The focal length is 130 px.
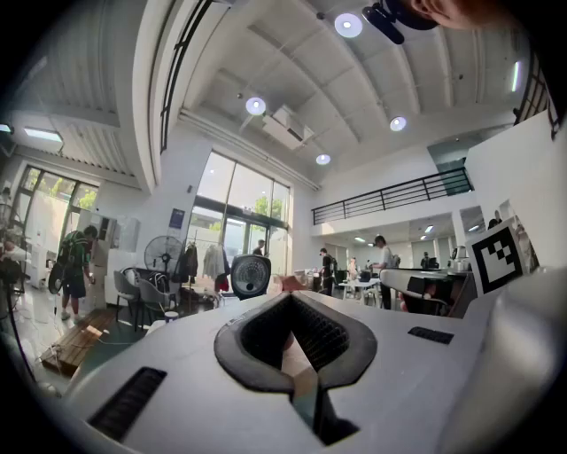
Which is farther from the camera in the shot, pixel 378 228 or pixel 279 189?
pixel 279 189

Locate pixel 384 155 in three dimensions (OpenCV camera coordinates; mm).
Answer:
(3645, -2693, 4157)

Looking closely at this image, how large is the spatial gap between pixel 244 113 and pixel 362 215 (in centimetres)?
544.3

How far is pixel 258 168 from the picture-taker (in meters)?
4.74

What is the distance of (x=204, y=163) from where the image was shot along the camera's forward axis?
10.644 feet

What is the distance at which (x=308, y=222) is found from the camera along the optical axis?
5.99 meters

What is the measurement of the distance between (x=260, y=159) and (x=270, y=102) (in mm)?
1946

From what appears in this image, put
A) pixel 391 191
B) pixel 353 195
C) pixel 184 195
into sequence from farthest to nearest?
1. pixel 353 195
2. pixel 391 191
3. pixel 184 195

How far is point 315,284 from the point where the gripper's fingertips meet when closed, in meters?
4.70

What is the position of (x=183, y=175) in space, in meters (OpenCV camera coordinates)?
(-2.681, -1.307, 2.819)

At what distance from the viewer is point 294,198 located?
18.428 feet

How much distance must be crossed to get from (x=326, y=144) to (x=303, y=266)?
5.21 metres

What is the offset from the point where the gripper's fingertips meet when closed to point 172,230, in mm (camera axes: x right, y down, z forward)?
(-2658, 40, 2402)

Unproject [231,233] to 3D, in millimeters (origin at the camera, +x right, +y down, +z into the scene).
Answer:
(-1689, 227, 3820)

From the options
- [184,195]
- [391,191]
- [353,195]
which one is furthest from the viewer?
[353,195]

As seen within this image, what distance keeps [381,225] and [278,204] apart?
3.85 meters

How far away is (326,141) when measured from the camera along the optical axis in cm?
493.4

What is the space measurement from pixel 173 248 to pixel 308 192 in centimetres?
572.1

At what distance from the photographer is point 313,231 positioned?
5.86 meters

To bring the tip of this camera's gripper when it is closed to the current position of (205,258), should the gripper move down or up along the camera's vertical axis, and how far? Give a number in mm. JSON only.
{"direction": "down", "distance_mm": 747}

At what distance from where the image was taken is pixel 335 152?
5.42 m

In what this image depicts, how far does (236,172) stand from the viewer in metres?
4.21

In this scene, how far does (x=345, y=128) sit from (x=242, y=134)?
3.79 m

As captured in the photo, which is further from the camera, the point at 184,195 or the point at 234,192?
the point at 234,192

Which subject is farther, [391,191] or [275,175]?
[275,175]

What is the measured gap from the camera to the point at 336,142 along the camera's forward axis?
4.91 meters

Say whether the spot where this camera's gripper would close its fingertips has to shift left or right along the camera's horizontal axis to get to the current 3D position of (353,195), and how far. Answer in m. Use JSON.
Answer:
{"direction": "right", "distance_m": 2.546}
